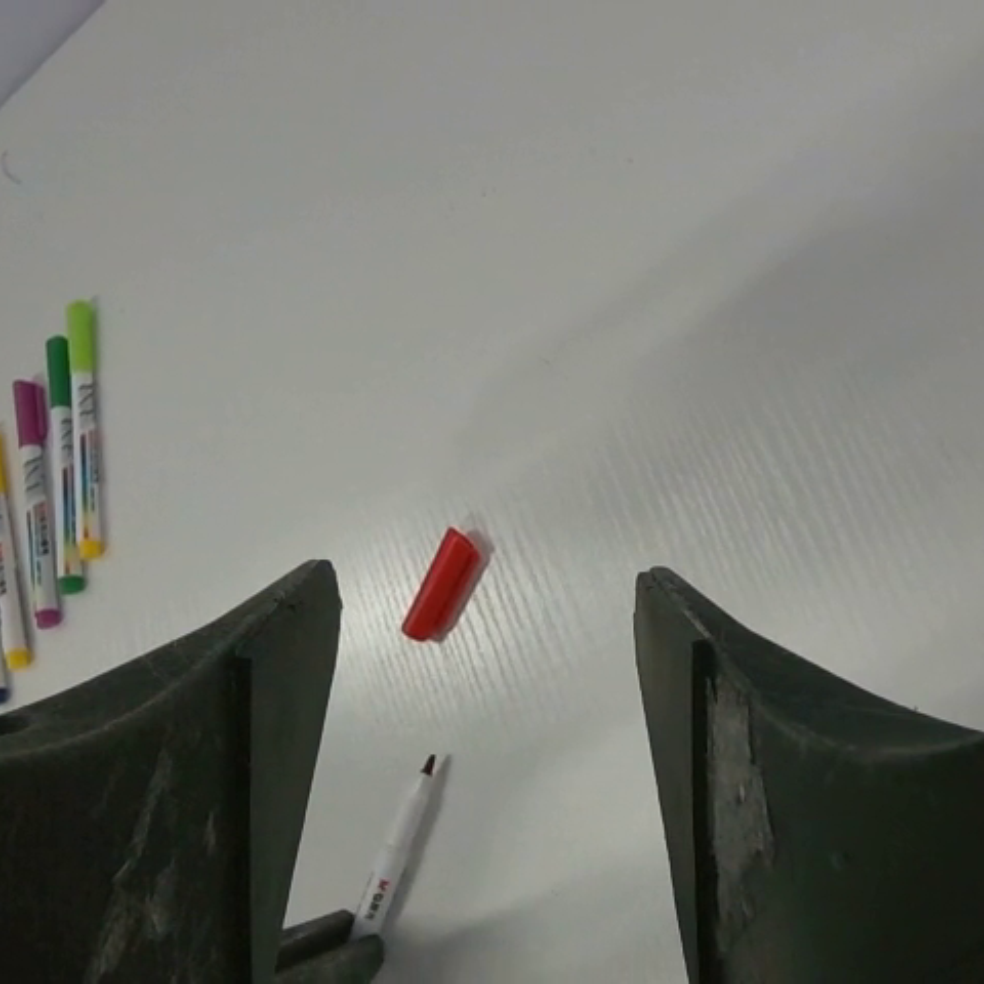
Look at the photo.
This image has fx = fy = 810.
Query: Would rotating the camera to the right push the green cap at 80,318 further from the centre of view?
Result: Yes.
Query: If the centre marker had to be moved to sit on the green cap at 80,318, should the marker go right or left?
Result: Left.
